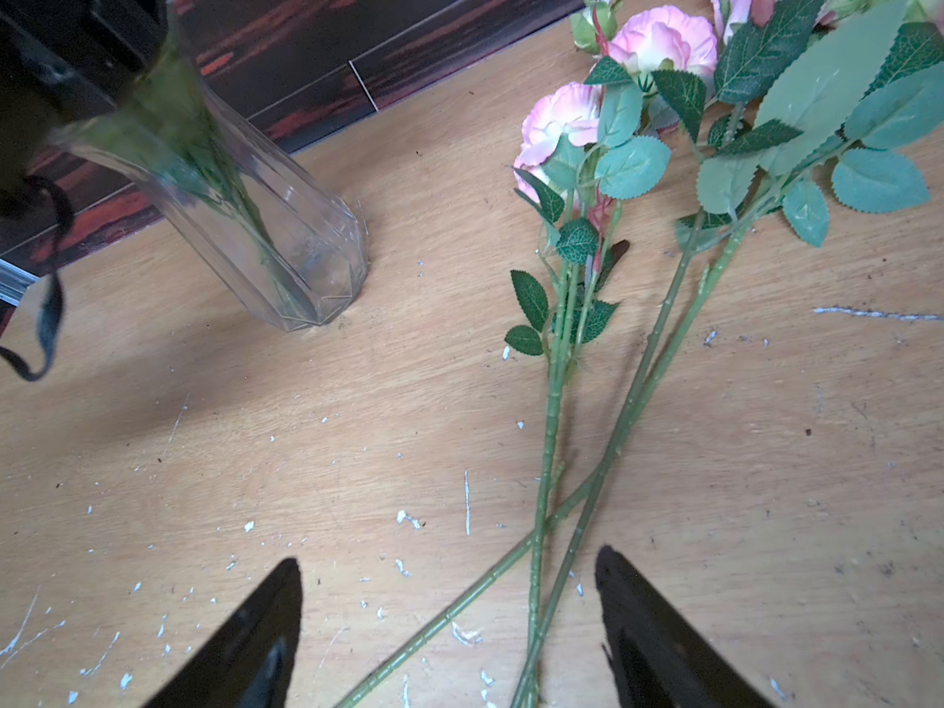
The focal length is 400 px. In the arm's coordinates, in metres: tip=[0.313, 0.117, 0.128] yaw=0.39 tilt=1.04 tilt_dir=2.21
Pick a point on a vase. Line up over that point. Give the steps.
Vase: pixel (274, 232)
Spot straight below the gripper: (536, 587)
Error right in the picture ≈ -0.143 m
Error up in the picture ≈ 0.198 m
Picture right, in the arm's axes = (cos(yaw), sin(yaw)) = (cos(0.39), sin(0.39)) = (0.925, 0.380)
Picture up, in the arm's axes = (-sin(yaw), cos(yaw)) = (-0.380, 0.925)
Move = error right * picture right + error up * picture up = -0.143 * (0.925, 0.380) + 0.198 * (-0.380, 0.925) = (-0.208, 0.129) m
Goal = tip + move = (0.313, 0.117) + (-0.208, 0.129) = (0.105, 0.246) m
Distance to move = sqrt((-0.208)^2 + 0.129^2) = 0.245 m
Lined up to begin with (within 0.02 m)? 0.245 >= 0.02, so no
